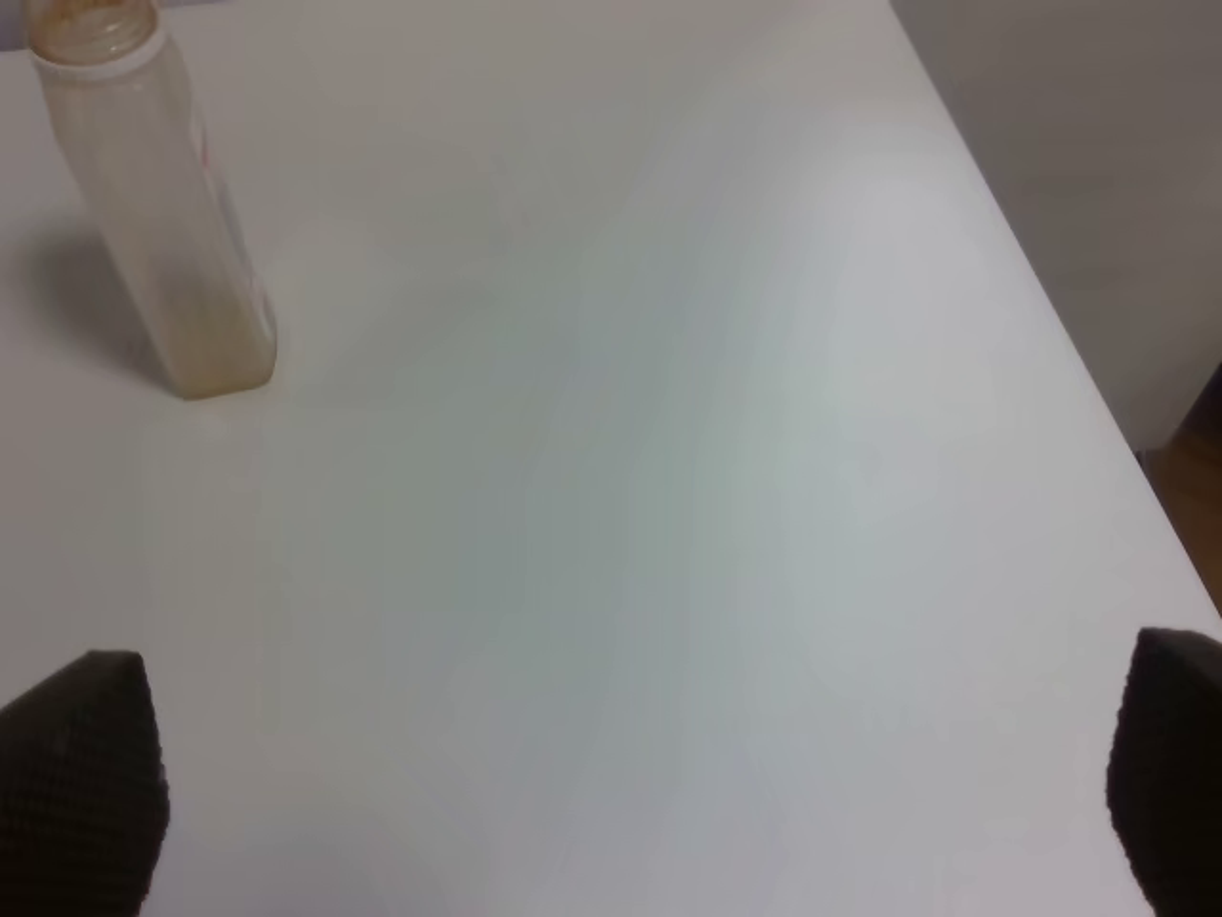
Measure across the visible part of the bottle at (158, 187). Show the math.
Physical size ≈ 4.4 cm
Edge pixels: (92, 210), (216, 167)
Size in pixels = √((216 − 92)² + (210 − 167)²) = 131 px
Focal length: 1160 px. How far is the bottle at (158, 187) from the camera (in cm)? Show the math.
Depth = focal length × physical size / size in pixels = 1160 × 4.4 / 131 = 39.0 cm
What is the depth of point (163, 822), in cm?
11.9
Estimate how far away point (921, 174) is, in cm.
56.7
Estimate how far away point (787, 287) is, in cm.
51.3
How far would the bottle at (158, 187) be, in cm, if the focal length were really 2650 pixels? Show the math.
Depth = focal length × physical size / size in pixels = 2650 × 4.4 / 131 = 89.0 cm
